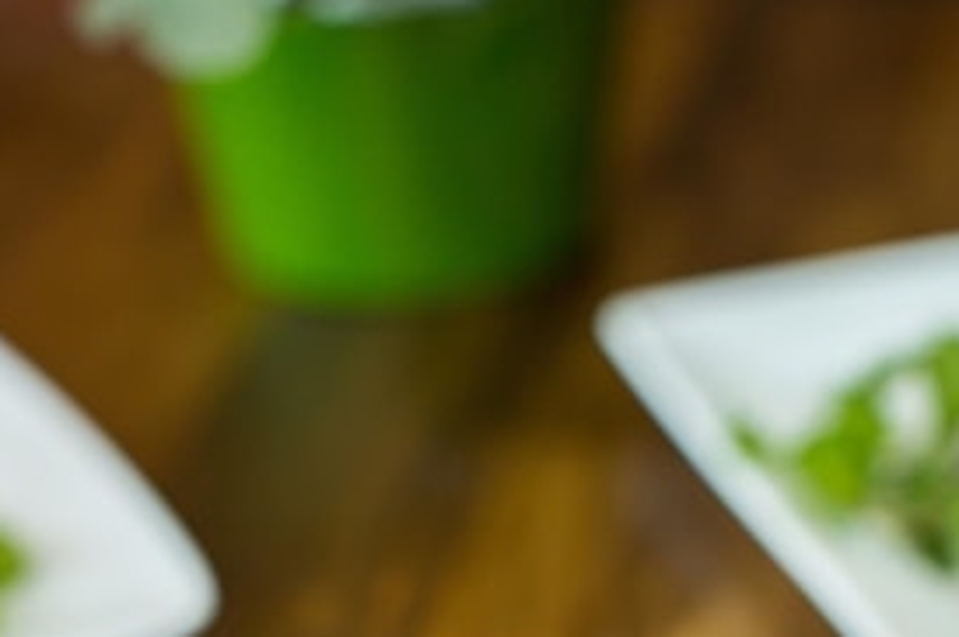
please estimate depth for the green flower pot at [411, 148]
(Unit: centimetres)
I'd say 85.4 centimetres.
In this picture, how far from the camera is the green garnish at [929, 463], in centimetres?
Roughly 73.9 centimetres.
